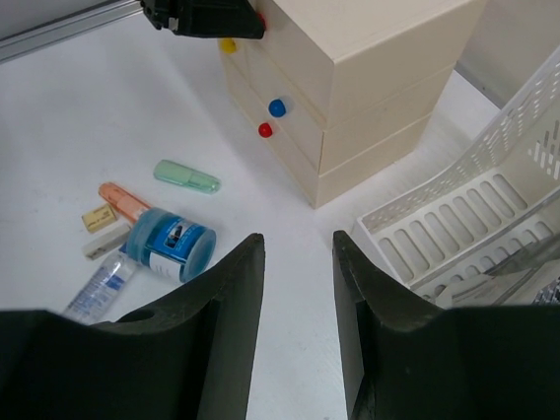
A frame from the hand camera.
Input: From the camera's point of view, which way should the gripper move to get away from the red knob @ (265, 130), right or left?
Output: Right
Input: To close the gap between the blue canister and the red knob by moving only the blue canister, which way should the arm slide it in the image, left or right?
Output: Right
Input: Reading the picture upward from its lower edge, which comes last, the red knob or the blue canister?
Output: The red knob
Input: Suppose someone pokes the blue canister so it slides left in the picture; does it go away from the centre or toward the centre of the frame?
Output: Away from the centre
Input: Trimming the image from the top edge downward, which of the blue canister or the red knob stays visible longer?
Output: The blue canister
